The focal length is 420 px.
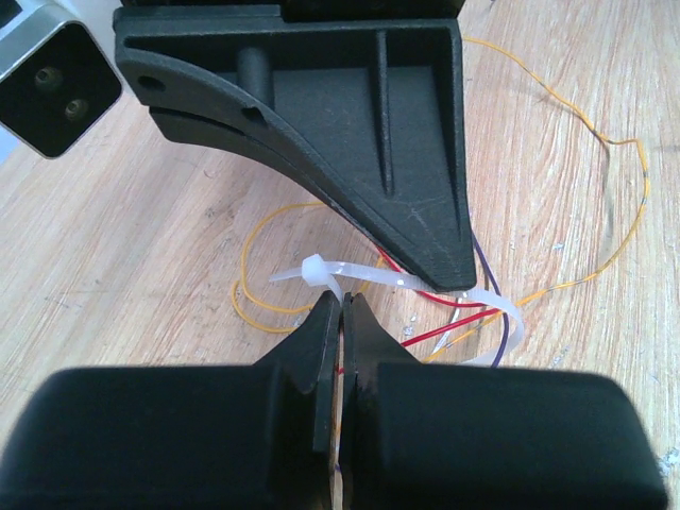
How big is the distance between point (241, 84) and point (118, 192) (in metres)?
0.299

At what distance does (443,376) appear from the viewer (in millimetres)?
34

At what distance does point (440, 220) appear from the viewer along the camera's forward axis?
0.412 feet

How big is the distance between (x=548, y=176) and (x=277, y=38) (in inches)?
6.98

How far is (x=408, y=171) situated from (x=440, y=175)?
10 millimetres

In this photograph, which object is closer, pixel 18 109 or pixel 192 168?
pixel 18 109

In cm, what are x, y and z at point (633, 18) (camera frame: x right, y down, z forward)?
(19.3, -15.7, 27.2)

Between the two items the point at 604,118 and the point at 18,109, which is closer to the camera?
the point at 18,109

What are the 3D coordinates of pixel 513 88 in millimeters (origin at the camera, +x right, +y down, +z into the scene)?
(115, -112, 275)

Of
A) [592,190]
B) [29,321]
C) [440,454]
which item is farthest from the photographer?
[29,321]

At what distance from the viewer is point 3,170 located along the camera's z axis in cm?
46.5

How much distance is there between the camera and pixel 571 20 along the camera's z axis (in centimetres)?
29.0

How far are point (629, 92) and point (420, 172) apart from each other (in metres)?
0.199

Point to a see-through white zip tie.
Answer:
(319,271)

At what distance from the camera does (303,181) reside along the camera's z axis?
14.1cm

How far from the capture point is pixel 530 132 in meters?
0.252

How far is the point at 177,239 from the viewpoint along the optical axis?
31.0cm

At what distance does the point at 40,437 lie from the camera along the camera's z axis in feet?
0.101

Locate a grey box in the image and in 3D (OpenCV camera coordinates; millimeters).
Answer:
[48, 74], at (-95, -59, 134)
